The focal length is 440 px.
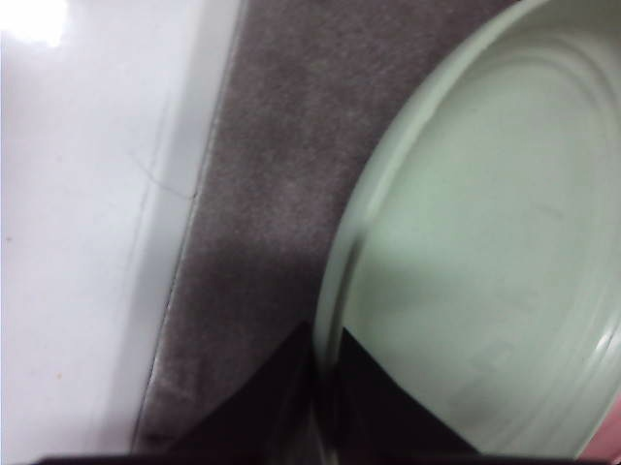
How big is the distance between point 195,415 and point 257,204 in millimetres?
88

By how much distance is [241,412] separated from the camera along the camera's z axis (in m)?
0.077

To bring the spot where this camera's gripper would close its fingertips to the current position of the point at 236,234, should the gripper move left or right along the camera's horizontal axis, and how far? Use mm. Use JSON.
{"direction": "left", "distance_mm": 33}

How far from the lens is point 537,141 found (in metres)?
0.169

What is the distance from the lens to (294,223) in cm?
17.7

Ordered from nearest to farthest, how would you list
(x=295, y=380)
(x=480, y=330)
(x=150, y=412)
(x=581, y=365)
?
(x=295, y=380) → (x=150, y=412) → (x=480, y=330) → (x=581, y=365)

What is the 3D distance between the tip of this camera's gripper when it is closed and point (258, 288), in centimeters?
5.8

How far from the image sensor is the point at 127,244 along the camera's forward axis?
157mm

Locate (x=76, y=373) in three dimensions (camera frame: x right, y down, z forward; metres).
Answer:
(-0.087, 0.052, 0.159)

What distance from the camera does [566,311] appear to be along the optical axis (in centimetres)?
21.3

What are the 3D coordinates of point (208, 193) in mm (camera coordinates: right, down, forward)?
(-41, -14, 163)

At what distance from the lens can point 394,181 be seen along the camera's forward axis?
14.7 centimetres

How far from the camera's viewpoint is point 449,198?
161 millimetres

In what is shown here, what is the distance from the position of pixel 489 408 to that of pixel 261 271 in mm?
122

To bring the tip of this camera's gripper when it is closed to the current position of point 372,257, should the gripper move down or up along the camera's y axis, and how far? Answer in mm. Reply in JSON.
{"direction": "up", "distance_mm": 21}

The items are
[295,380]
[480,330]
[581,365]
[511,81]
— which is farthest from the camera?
[581,365]

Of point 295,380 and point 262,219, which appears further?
point 262,219

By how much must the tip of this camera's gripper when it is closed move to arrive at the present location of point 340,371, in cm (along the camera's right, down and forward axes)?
(0.4, 0.0, -3.2)

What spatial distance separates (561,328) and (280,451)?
0.606ft

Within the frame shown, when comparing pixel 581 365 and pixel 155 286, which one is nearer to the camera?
pixel 155 286

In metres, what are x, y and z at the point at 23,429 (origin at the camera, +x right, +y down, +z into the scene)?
(-0.105, 0.071, 0.156)

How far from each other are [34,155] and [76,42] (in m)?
0.039

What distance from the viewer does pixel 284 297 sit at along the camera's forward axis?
180mm

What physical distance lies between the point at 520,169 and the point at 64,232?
169mm

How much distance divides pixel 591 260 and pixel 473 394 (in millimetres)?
88

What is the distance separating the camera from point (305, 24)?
0.165m
